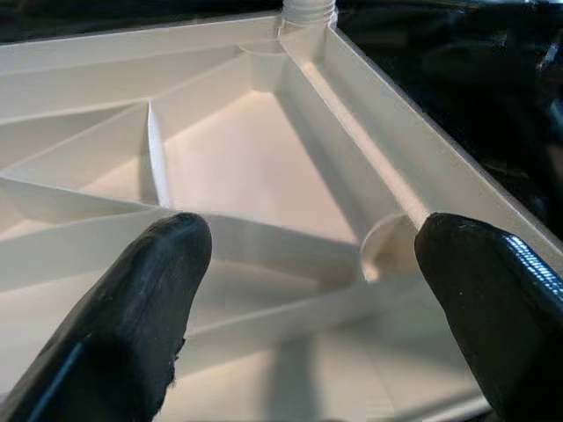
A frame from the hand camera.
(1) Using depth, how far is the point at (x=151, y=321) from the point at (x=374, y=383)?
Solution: Approximately 3.2 inches
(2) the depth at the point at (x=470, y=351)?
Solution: Approximately 2.9 inches
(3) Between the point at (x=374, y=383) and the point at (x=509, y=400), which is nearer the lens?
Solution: The point at (x=509, y=400)
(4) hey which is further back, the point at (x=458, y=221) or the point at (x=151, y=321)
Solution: The point at (x=458, y=221)
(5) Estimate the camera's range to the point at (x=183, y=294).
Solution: Approximately 3.2 inches
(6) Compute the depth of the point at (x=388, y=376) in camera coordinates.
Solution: Approximately 4.5 inches
